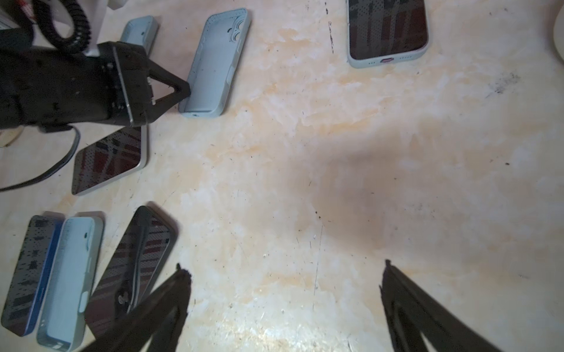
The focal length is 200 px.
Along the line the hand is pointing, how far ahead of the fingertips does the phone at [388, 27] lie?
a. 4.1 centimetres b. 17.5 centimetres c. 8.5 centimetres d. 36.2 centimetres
b
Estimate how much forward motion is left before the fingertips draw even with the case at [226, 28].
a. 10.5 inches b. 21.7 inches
a
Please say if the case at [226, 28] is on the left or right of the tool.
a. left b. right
a
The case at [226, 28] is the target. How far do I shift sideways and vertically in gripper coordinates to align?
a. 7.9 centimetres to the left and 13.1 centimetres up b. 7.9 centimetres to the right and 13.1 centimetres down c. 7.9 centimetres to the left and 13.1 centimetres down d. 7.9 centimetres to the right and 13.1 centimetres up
a
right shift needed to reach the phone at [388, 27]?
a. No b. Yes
b
